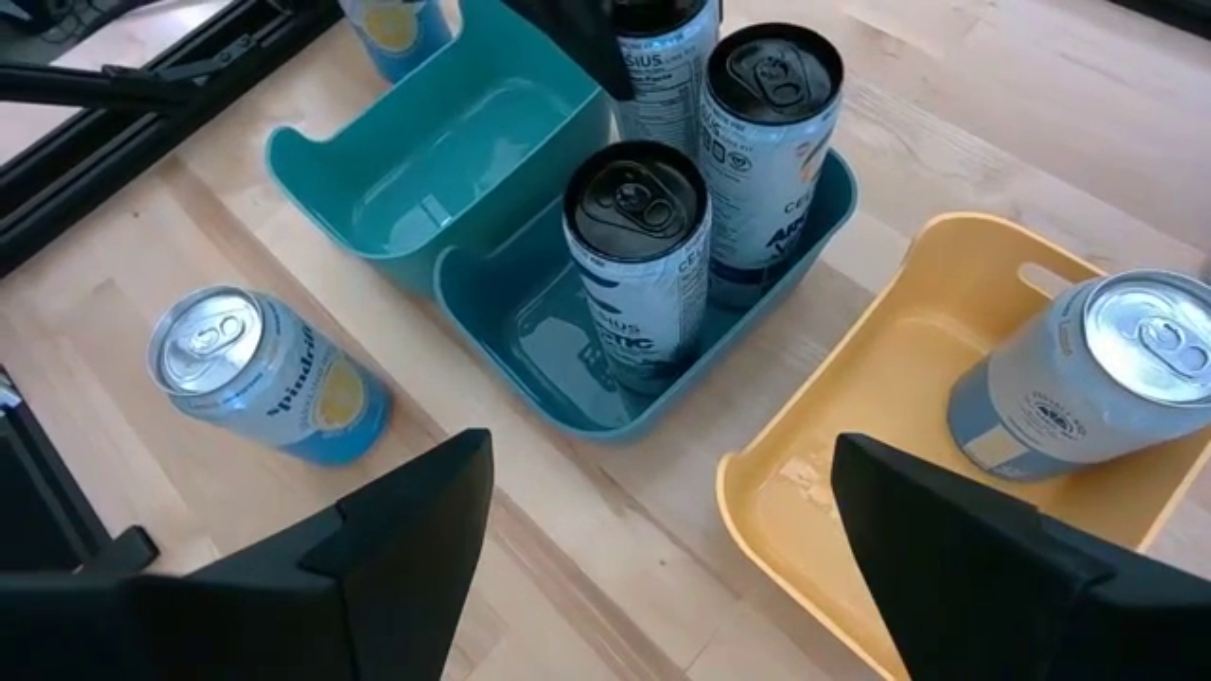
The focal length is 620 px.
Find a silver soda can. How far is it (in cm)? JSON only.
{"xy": [1090, 388], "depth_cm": 22.2}
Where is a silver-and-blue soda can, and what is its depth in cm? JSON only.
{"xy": [254, 375], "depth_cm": 26.7}
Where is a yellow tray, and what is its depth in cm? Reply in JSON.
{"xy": [960, 296], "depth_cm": 33.8}
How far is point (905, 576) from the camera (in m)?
0.085
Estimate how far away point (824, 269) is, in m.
0.384
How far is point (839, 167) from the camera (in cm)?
31.9
